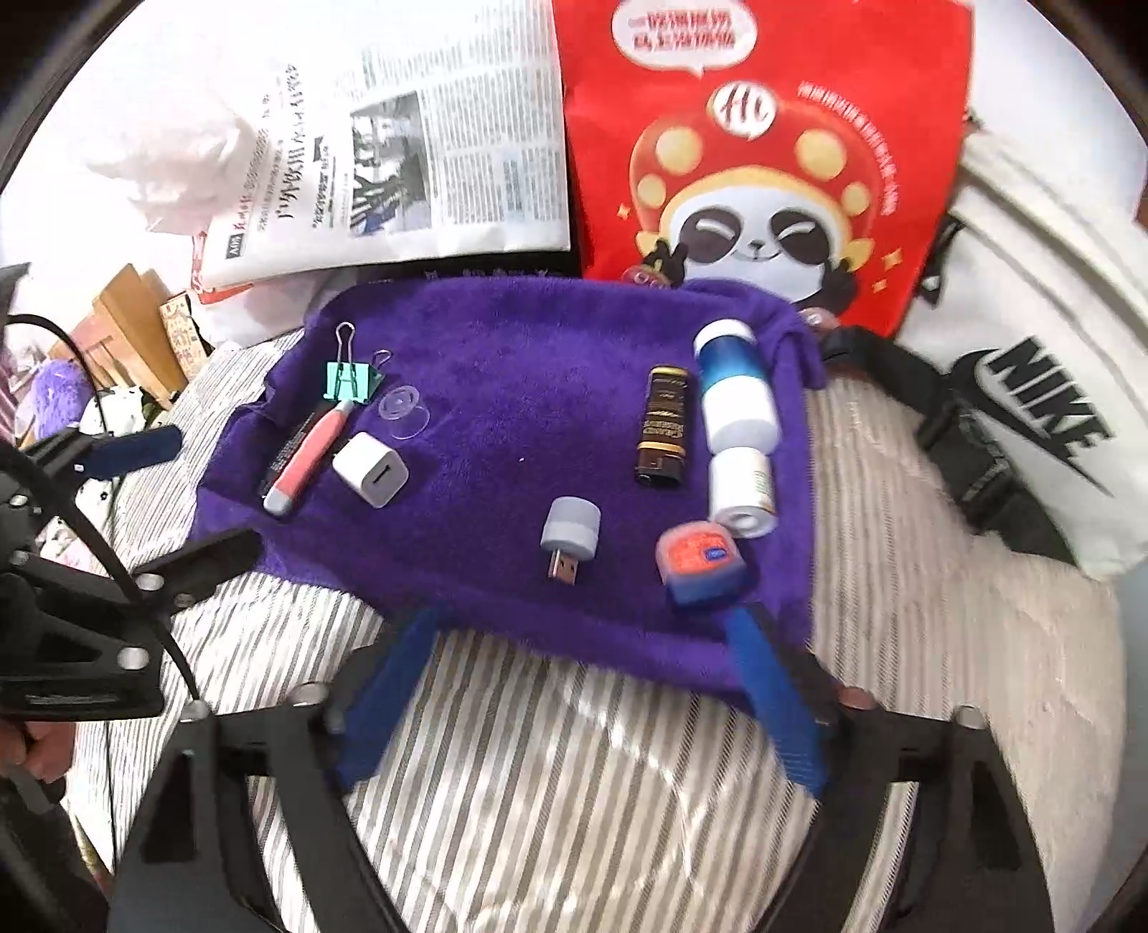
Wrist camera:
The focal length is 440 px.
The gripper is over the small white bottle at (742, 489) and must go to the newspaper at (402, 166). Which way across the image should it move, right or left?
left

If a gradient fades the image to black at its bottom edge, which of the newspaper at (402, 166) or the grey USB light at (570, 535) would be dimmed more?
the grey USB light

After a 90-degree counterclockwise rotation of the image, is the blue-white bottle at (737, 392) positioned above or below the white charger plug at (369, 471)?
above

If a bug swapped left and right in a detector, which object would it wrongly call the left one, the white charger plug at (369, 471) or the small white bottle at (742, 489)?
the small white bottle

